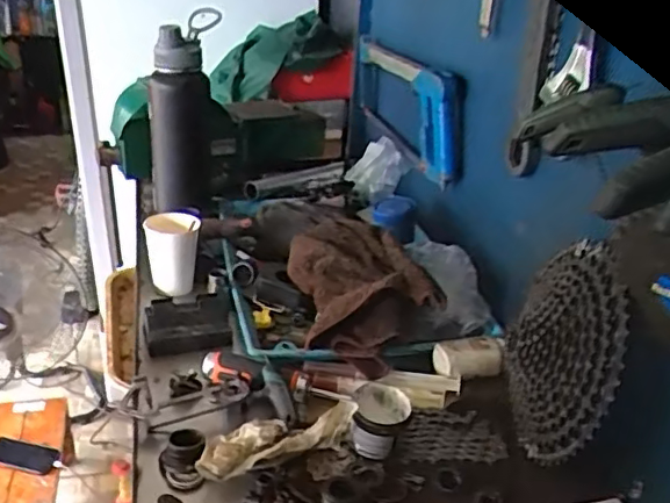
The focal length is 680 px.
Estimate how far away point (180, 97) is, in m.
0.999
